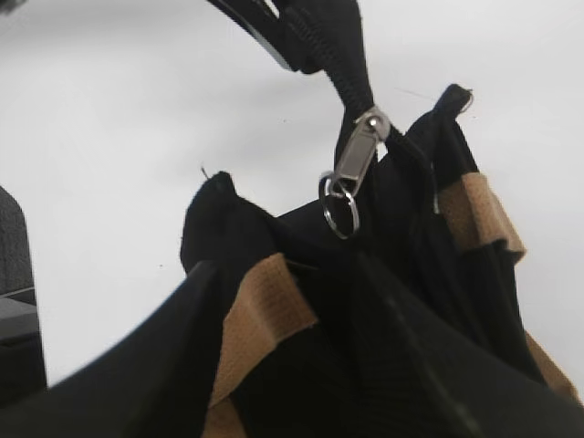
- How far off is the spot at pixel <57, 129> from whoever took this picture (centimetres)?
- 35.3 centimetres
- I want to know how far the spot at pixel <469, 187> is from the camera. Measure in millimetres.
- 170 millimetres
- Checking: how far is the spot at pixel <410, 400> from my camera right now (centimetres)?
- 7.6 centimetres
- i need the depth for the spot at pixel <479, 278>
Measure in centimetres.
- 16.1 centimetres
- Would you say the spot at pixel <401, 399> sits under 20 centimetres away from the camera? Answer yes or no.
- Yes
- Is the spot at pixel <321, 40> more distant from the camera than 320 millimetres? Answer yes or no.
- No
